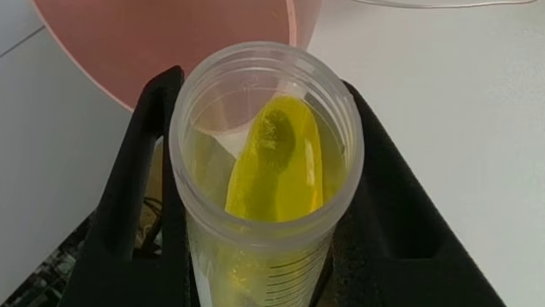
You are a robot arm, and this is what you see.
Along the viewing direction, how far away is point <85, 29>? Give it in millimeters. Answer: 272 millimeters.
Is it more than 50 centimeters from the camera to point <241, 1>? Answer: No.
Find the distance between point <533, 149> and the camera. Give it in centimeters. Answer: 26.7 centimeters.
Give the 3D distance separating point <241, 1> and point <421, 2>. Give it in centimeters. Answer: 16.3 centimeters.
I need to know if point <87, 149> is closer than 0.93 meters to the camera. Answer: Yes.
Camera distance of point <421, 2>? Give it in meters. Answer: 0.123 meters.
